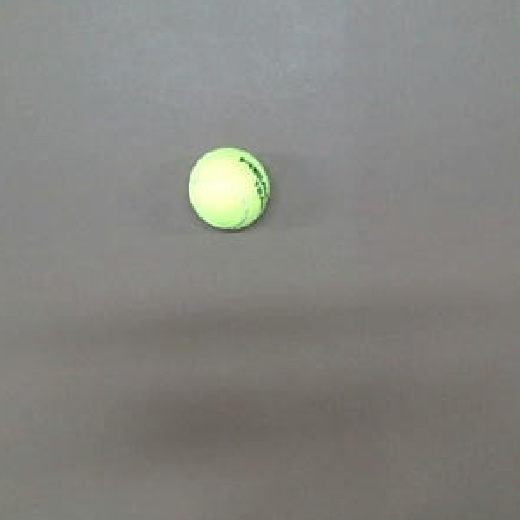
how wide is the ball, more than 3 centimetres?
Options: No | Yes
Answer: Yes
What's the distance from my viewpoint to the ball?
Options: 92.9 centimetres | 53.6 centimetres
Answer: 53.6 centimetres
